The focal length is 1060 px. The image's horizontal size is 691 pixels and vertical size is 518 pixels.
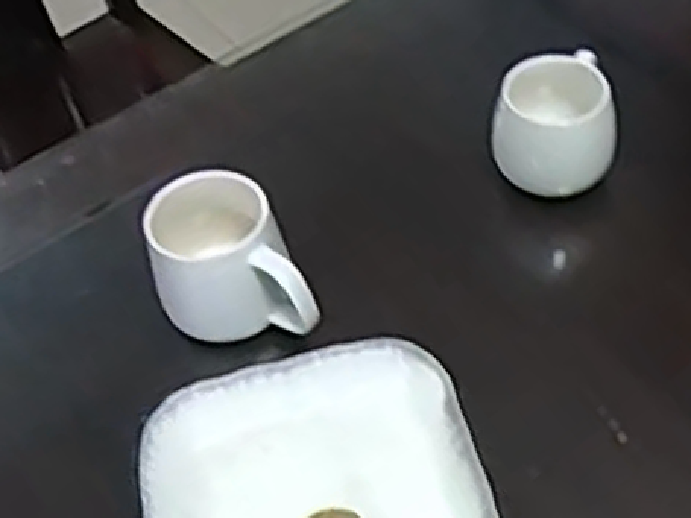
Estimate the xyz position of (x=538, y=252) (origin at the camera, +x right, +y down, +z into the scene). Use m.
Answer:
(0.151, -0.005, 0.820)

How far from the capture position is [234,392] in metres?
0.669

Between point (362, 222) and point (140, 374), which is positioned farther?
point (362, 222)

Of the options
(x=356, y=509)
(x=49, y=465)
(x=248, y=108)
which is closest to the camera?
(x=356, y=509)

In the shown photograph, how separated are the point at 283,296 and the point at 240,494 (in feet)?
0.453

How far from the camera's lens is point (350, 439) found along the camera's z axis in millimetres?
650

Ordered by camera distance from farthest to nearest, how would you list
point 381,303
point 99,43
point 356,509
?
point 99,43
point 381,303
point 356,509

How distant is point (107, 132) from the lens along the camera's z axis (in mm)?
883

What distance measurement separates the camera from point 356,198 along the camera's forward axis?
33.75 inches

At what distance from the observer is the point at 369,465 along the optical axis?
0.641 meters

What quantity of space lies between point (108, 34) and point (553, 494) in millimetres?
1258

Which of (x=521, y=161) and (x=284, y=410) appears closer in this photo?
(x=284, y=410)

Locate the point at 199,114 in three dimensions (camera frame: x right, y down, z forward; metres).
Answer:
(-0.121, -0.120, 0.885)

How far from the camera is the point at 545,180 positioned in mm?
773

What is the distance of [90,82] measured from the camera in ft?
5.550

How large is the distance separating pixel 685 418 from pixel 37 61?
125.9 centimetres

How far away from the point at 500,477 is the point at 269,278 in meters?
0.196

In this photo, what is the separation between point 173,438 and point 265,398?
6.1cm

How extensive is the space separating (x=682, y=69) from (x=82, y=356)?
0.692 m

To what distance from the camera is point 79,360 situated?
0.749 m

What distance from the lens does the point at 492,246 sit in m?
0.817

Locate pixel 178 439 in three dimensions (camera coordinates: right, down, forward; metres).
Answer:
(-0.103, 0.111, 0.656)

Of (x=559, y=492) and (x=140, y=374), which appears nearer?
(x=559, y=492)
